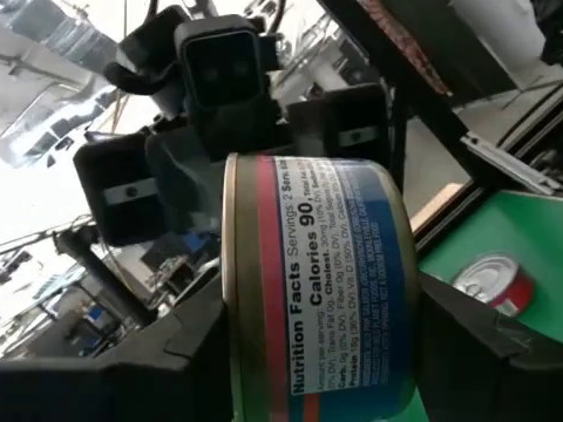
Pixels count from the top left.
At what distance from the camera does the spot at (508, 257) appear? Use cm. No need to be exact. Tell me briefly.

About 40 cm.

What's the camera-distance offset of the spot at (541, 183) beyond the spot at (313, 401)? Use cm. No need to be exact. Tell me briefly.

Just about 42 cm.

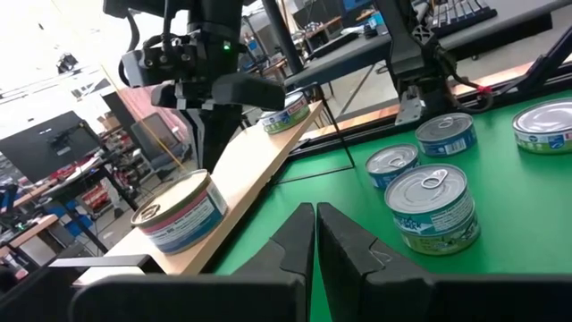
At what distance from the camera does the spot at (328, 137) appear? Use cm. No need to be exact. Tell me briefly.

About 72 cm.

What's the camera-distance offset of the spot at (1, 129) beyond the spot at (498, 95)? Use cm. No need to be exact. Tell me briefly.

Just about 299 cm.

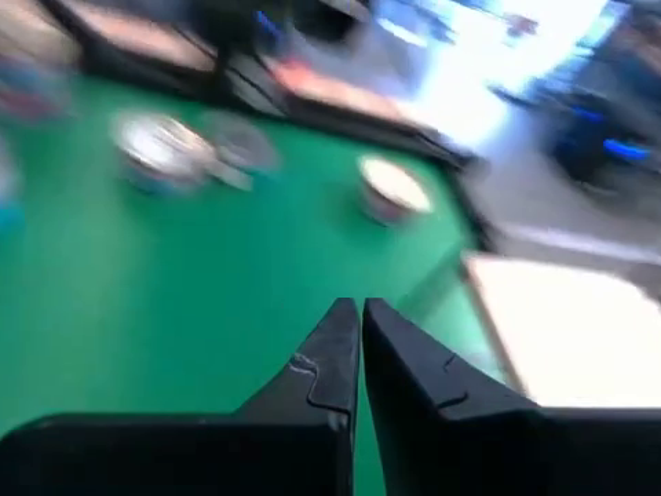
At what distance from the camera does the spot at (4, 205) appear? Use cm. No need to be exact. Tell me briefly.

About 37 cm.

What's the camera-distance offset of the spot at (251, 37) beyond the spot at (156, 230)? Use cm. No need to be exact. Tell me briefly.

Just about 12 cm.

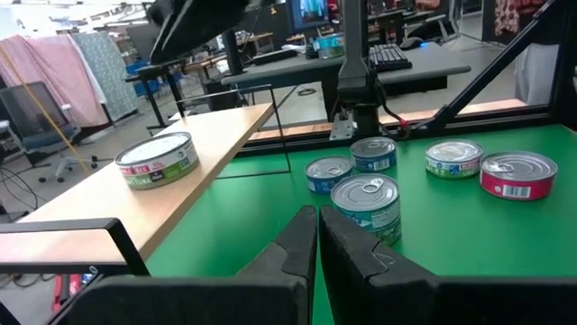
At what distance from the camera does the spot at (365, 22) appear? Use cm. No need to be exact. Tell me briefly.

About 55 cm.

